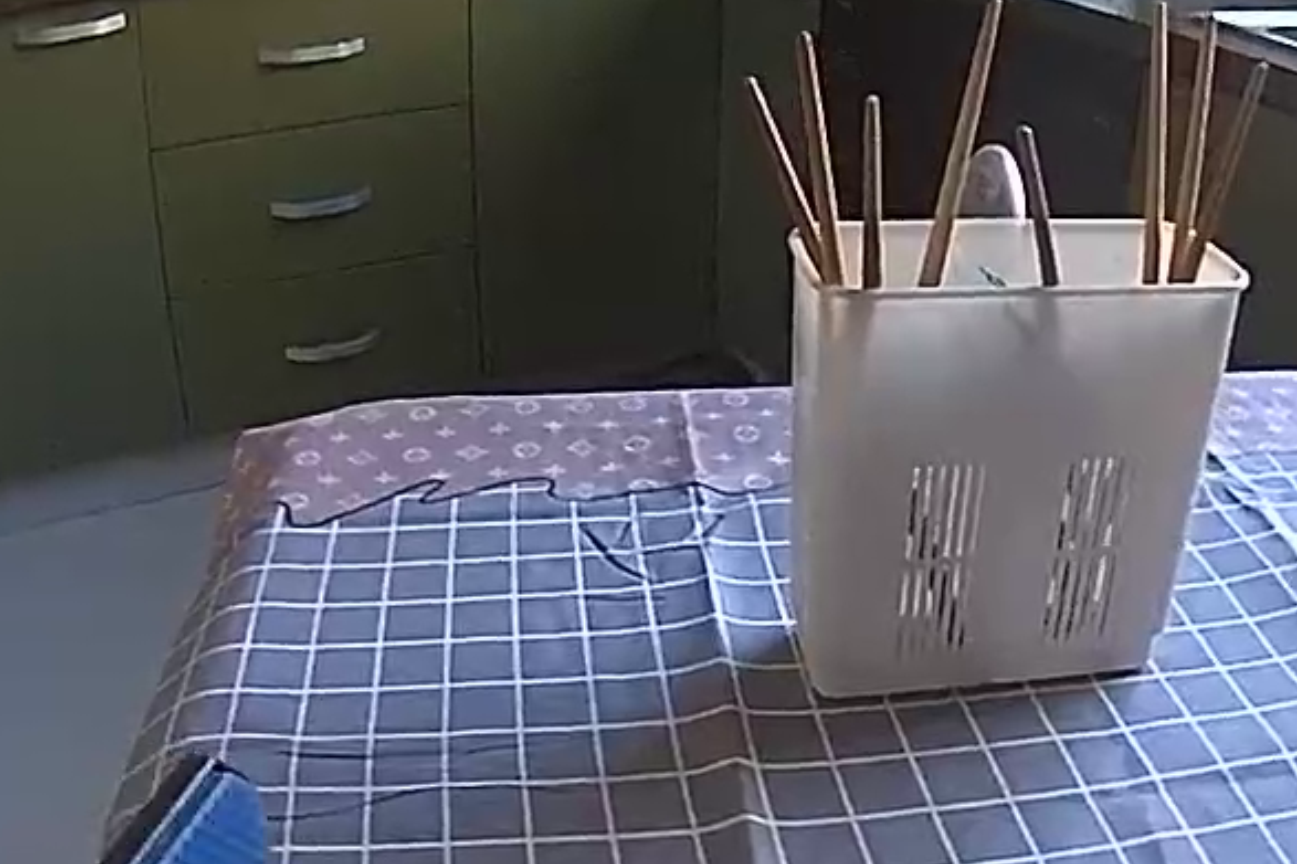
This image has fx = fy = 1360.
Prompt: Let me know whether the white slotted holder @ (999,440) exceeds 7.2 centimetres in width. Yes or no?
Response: Yes

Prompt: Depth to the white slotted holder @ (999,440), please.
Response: 17.1 inches

